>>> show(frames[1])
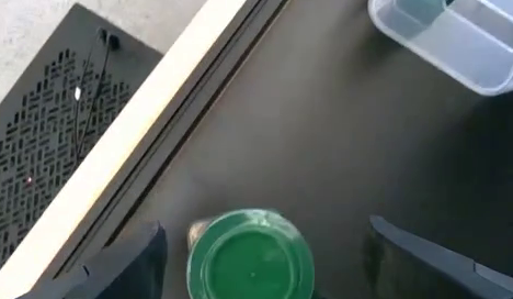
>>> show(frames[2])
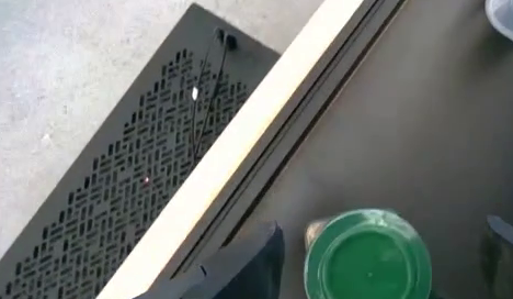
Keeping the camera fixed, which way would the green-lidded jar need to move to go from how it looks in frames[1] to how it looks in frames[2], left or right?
Right

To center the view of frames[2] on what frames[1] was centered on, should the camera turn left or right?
Right

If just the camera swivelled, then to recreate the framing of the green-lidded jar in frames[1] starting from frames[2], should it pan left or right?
Right

